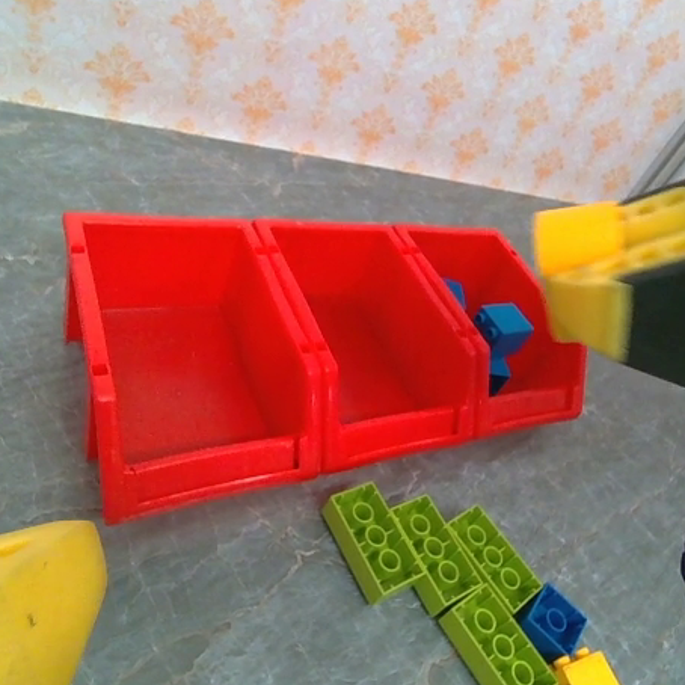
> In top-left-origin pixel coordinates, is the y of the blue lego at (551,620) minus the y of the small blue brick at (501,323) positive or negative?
positive
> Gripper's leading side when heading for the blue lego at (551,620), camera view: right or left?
right
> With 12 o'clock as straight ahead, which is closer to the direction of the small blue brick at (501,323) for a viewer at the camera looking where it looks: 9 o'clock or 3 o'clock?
3 o'clock
